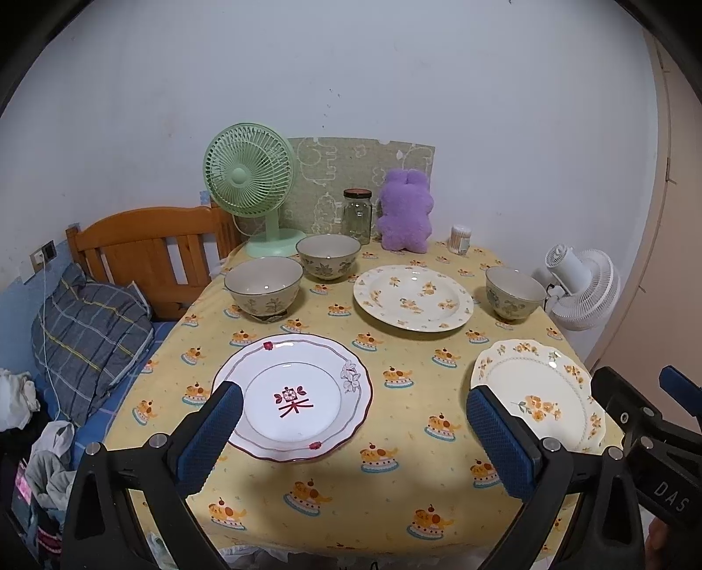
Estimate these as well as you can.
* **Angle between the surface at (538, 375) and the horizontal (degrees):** 16
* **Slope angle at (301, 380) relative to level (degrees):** 4
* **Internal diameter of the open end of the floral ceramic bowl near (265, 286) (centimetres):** 11.5
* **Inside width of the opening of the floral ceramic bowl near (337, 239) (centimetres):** 11.2
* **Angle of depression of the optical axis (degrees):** 30
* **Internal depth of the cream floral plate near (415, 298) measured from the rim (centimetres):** 2.8
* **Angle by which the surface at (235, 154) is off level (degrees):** 84
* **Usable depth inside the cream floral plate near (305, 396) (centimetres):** 2.7
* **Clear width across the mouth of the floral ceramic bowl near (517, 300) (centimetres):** 11.6
